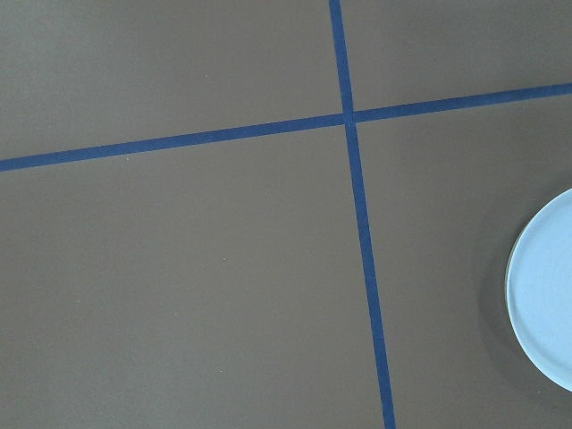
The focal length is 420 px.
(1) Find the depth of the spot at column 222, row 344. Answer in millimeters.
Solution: 382
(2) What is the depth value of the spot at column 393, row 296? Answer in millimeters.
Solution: 378
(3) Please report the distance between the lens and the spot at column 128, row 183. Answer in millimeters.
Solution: 382
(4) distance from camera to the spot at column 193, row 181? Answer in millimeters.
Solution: 380
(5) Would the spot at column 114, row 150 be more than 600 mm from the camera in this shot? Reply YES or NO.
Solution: NO
